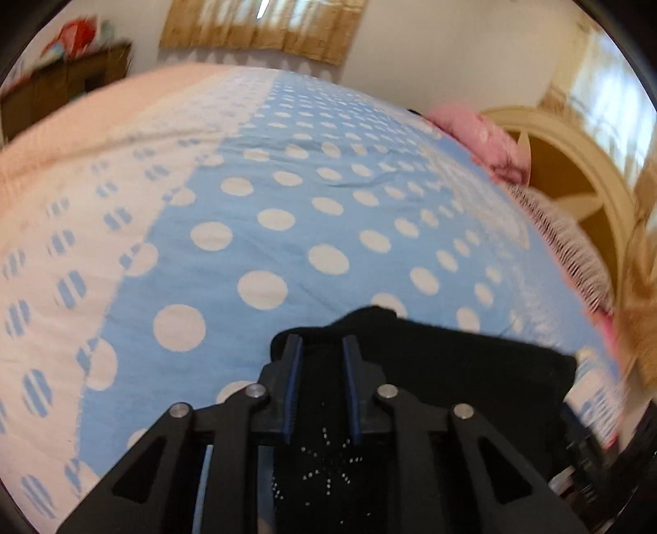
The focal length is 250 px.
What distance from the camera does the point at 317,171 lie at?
0.902ft

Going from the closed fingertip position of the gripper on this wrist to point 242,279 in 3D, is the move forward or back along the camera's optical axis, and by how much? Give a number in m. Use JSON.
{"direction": "forward", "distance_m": 0.025}

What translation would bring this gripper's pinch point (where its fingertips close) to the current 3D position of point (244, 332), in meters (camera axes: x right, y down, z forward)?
(-0.043, -0.005, 0.005)

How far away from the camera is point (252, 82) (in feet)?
1.84

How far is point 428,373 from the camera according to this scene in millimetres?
130

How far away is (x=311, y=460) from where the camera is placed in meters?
0.09

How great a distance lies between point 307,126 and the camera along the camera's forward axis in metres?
0.38

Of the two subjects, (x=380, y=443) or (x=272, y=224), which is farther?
(x=272, y=224)

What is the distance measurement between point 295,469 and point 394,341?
86 mm

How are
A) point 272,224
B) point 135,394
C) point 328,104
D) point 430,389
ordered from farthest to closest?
point 328,104 → point 272,224 → point 430,389 → point 135,394

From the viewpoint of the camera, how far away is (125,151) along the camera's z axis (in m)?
0.20

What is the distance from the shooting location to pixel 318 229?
207 mm

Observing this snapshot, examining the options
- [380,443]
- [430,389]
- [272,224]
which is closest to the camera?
[380,443]

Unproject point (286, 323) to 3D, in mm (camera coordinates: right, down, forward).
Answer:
(-21, 26, 147)

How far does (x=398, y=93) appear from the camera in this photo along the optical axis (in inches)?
64.39

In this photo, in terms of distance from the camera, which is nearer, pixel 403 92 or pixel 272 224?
pixel 272 224

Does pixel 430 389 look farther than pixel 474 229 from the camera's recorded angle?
No

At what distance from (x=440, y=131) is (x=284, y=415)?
4.184ft

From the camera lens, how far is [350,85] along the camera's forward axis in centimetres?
161.8

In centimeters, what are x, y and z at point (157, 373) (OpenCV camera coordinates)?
(-8.5, 4.9, 10.4)

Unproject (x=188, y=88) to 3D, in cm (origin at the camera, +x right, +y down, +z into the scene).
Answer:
(-32.3, -46.7, 41.4)

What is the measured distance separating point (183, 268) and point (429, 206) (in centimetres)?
30.6

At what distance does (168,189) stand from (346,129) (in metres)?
0.36

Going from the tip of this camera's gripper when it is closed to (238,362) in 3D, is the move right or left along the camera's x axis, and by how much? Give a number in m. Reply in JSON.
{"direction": "left", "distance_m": 0.044}

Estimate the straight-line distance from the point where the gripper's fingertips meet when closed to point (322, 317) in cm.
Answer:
2.8

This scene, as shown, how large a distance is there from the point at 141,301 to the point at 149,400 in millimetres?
59

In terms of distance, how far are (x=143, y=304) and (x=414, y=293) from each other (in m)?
0.20
